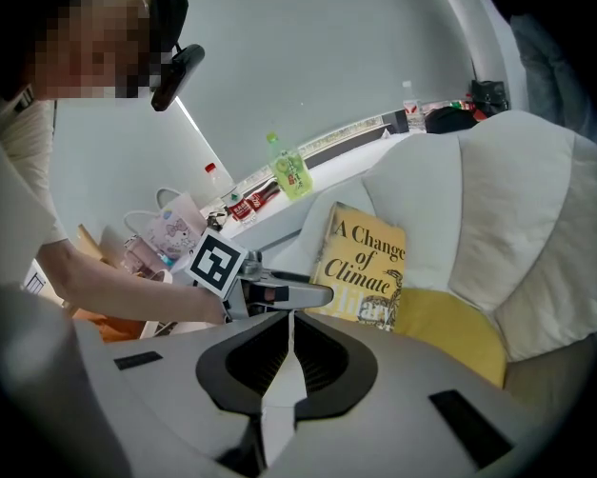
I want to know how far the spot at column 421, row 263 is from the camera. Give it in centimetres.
25.0
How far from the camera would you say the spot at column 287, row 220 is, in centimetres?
46.2
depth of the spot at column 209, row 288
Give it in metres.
0.143
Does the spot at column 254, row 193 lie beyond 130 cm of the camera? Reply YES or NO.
NO
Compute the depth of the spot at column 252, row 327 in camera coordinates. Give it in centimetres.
7.3
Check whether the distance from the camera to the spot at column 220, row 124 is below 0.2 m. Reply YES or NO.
NO
